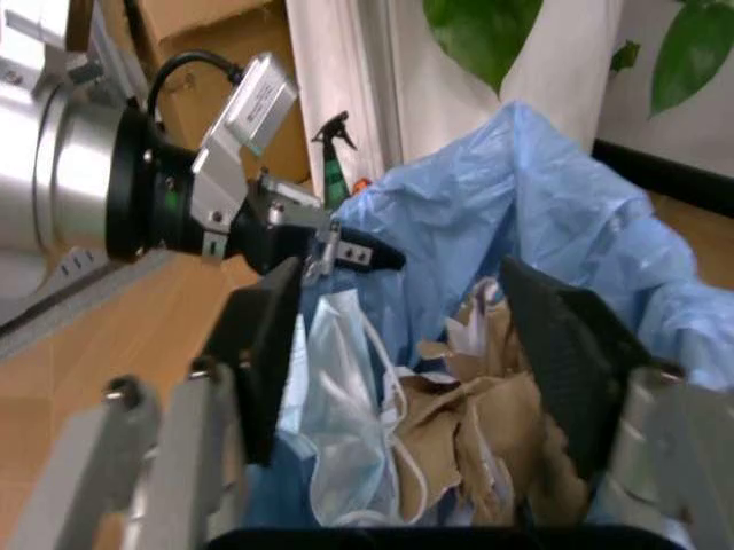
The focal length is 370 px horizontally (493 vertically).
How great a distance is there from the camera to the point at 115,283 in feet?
3.11

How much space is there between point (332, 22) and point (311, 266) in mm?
705

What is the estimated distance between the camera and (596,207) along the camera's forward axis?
0.19 m

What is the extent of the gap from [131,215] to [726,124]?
1003mm

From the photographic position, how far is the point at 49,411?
2.384 feet

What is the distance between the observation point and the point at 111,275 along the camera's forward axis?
0.97 m

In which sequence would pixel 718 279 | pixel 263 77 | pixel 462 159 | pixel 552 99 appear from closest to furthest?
1. pixel 263 77
2. pixel 462 159
3. pixel 552 99
4. pixel 718 279

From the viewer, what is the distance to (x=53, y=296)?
96.6cm

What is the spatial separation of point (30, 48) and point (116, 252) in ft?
0.26

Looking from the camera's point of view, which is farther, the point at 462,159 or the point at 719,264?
the point at 719,264

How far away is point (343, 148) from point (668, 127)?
713 millimetres

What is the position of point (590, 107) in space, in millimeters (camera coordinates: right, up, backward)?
(361, 205, -586)

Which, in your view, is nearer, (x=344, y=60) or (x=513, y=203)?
(x=513, y=203)

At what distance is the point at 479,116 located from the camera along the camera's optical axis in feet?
1.81

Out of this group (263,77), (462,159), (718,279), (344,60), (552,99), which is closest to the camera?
(263,77)

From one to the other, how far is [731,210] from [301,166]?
39.55 inches

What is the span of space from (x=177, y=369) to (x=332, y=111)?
55.5 centimetres

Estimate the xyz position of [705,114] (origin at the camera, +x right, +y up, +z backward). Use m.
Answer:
(0.688, 0.249, -0.739)

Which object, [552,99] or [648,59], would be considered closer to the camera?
[552,99]

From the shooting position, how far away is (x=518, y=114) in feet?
0.73

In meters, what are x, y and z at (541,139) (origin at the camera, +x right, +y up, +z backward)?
(0.105, 0.062, -0.217)

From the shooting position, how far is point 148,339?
793 millimetres

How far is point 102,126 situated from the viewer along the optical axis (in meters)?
0.19
